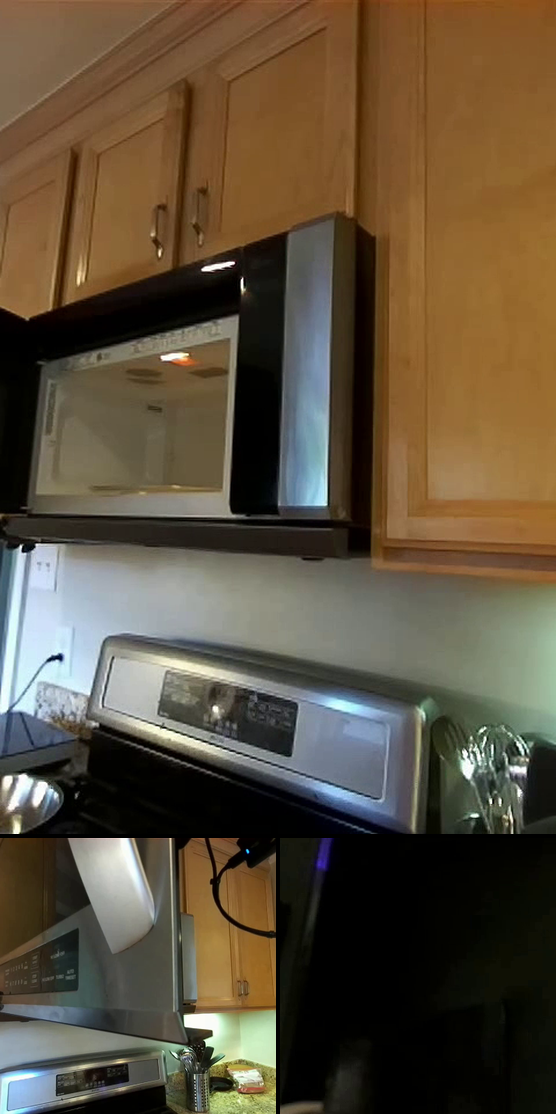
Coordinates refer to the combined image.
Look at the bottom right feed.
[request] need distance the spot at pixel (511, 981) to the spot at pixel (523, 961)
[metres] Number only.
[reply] 0.007
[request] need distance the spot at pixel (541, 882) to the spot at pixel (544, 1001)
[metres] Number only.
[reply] 0.043
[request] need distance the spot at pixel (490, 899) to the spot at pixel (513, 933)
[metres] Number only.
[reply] 0.017
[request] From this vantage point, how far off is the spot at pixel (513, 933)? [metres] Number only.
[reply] 0.206
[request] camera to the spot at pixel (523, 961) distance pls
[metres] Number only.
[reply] 0.199
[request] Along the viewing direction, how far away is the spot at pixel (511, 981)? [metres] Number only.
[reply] 0.197
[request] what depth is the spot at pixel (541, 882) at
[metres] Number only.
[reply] 0.210
